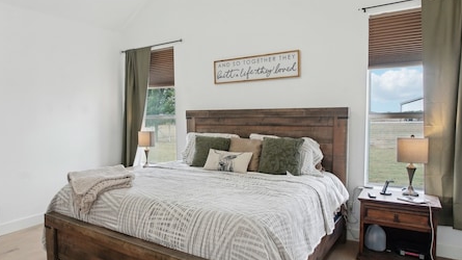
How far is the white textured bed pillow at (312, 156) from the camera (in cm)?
313.5
